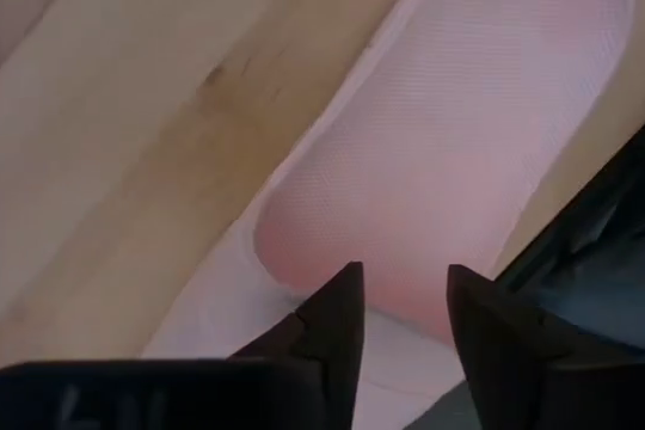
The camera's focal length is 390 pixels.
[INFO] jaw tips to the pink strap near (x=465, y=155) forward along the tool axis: 64 millimeters
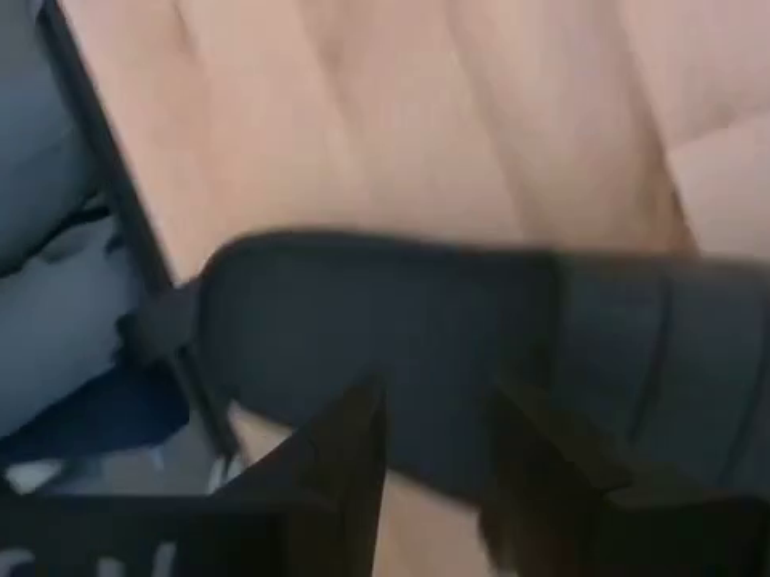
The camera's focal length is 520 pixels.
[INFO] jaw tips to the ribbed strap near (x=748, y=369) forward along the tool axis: 18 millimeters
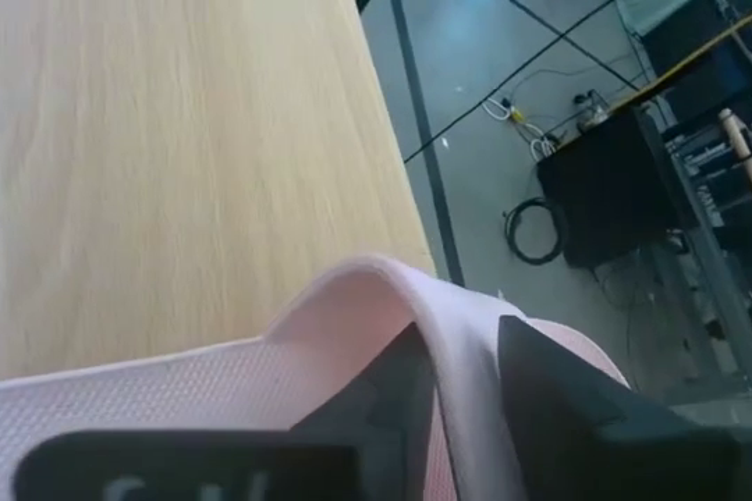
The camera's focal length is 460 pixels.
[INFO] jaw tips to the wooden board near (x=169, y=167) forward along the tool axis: 198 millimeters
